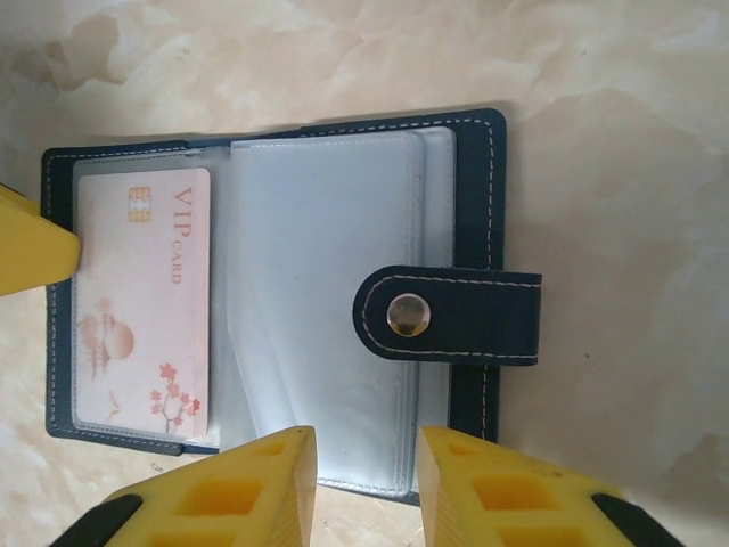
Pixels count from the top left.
Measured along the approach axis, the fingertips are short of the pale VIP card by 0.061 m.
Relative to the jaws, the side-to-side position of the card holder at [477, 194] is 0.029 m right.
In the left-right direction, the pale VIP card is displaced from the claw by 0.075 m left.
Seen from the camera, the card holder lies at a depth of 0.116 m.
